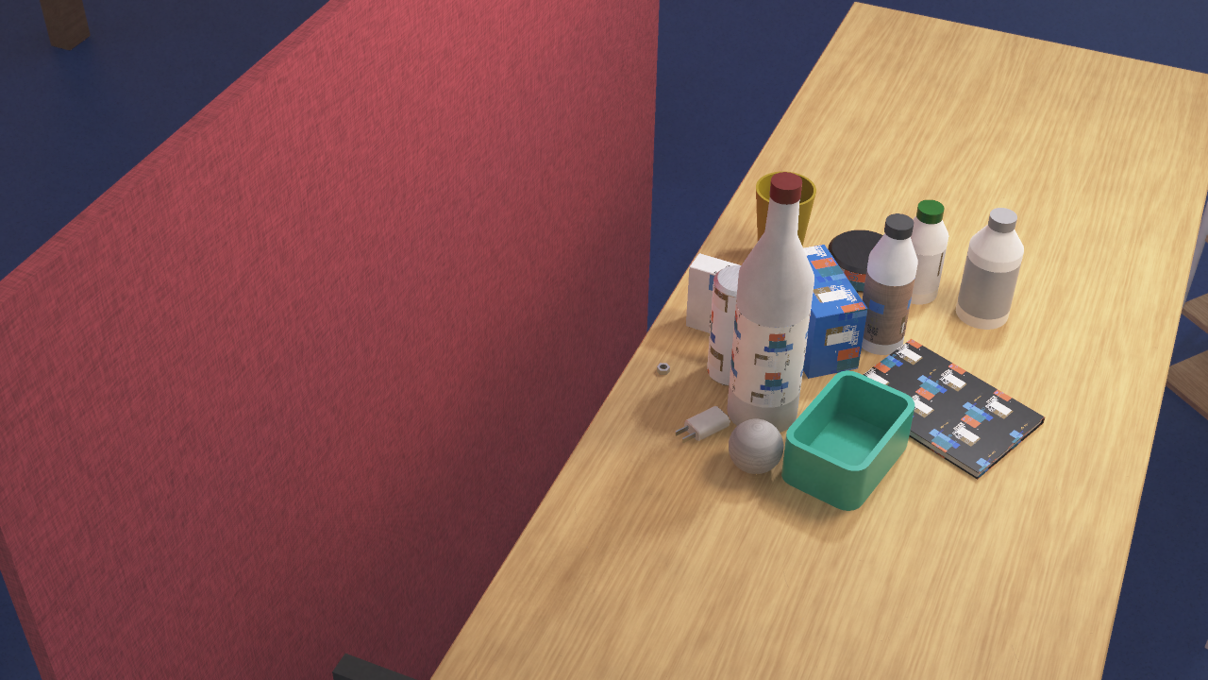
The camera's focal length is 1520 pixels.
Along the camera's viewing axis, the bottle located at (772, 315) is 151 cm out.
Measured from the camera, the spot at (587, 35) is 223 cm away.
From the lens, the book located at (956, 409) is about 164 cm away.
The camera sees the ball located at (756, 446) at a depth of 154 cm.
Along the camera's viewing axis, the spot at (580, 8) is 218 cm out.
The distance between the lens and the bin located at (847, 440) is 161 cm.
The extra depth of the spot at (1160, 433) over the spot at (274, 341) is 128 cm.
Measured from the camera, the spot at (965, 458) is 158 cm away.
